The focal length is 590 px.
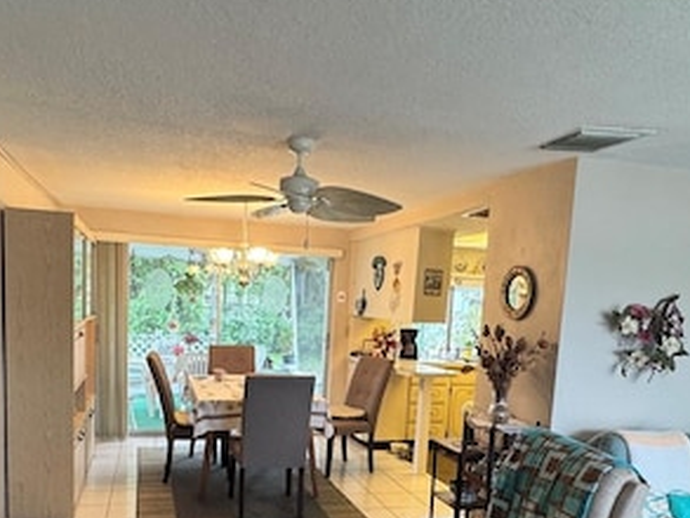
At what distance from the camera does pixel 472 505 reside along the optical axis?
3095 mm

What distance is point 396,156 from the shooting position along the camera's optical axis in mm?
3416

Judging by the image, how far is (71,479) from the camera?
3.43m

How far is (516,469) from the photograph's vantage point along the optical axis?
2175 mm

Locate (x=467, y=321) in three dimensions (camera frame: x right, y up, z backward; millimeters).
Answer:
(1358, -761, -6664)

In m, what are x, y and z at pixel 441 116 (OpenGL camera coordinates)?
(0.40, 0.56, -2.70)

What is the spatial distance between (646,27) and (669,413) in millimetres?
2427

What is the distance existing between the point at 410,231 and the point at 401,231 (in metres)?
0.23

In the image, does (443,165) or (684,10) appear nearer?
(684,10)

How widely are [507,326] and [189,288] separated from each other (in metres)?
3.82

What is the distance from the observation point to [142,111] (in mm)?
2723

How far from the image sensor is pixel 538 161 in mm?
3469

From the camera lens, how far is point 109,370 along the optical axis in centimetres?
585

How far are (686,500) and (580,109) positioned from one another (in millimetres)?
1793

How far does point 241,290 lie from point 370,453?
240 centimetres

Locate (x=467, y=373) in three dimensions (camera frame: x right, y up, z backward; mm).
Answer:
(1094, -1069, -5257)

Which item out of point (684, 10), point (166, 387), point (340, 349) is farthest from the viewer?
point (340, 349)

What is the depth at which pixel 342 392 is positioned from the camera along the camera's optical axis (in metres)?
6.56

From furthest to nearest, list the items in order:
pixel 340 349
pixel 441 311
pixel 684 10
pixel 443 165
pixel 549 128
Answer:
pixel 340 349
pixel 441 311
pixel 443 165
pixel 549 128
pixel 684 10

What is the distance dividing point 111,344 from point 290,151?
363 cm

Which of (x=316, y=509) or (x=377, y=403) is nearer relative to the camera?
(x=316, y=509)

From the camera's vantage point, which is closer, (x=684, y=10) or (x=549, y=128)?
(x=684, y=10)

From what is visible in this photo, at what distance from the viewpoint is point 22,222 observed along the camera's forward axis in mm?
3491
